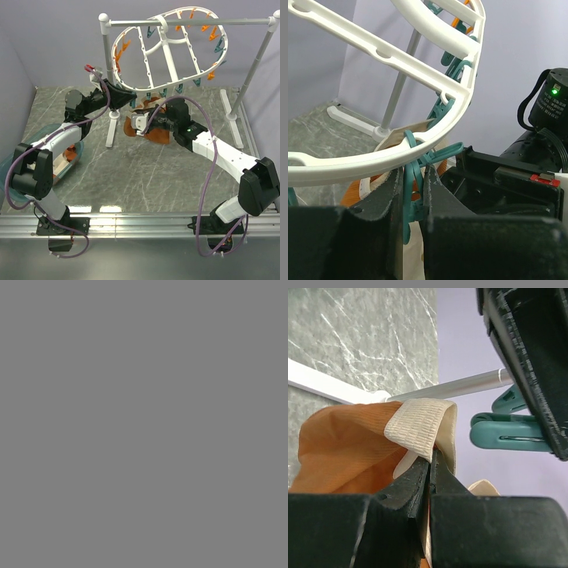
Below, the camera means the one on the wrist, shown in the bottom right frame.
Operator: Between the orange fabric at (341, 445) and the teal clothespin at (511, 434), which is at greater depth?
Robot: That would be the orange fabric.
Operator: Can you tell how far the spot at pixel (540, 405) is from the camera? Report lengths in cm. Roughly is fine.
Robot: Approximately 10 cm.
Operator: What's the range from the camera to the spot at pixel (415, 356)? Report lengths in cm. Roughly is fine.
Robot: The depth is 57 cm.
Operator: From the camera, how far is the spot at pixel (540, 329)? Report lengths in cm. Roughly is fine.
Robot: Maybe 9 cm.
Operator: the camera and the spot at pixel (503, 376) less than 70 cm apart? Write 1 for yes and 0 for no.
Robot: 1
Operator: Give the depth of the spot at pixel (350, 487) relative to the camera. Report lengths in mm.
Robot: Somewhere near 164 mm.
